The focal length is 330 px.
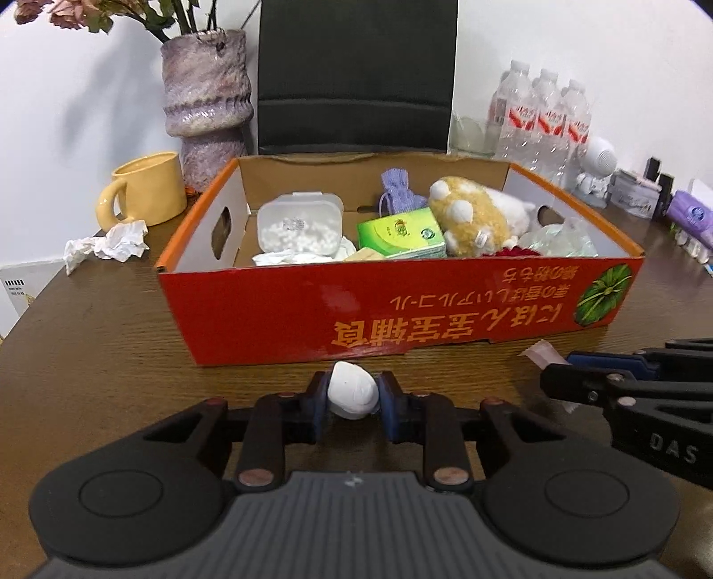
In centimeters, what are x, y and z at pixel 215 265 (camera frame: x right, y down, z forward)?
(-10.2, -2.4, 22.9)

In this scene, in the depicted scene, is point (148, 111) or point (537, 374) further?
point (148, 111)

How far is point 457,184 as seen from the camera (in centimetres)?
28.8

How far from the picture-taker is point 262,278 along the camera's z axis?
0.15 m

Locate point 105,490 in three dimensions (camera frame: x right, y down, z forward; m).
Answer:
(-0.049, 0.038, 0.043)

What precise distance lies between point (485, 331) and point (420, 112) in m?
0.32

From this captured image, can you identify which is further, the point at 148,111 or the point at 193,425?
the point at 148,111

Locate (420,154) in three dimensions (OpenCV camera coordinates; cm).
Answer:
(7.3, -16.0, 34.1)

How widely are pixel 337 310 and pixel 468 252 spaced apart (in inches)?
5.77

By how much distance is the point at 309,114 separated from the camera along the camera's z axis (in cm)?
37.9

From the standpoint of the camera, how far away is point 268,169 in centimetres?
33.1

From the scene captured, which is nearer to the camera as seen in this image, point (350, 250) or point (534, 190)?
point (350, 250)

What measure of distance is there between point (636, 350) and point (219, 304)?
309mm

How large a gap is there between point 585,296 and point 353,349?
6.54 inches

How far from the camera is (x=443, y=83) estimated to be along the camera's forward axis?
355 mm

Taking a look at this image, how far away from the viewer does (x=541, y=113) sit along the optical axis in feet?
1.40

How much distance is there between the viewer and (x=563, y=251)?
0.22m

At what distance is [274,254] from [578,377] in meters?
0.19

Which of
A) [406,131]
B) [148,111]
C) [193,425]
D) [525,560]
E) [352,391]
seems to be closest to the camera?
[525,560]

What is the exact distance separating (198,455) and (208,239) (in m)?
0.19

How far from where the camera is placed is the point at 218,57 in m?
0.32

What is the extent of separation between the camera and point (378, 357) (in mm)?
200

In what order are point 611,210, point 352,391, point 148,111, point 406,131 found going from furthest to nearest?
point 611,210, point 148,111, point 406,131, point 352,391
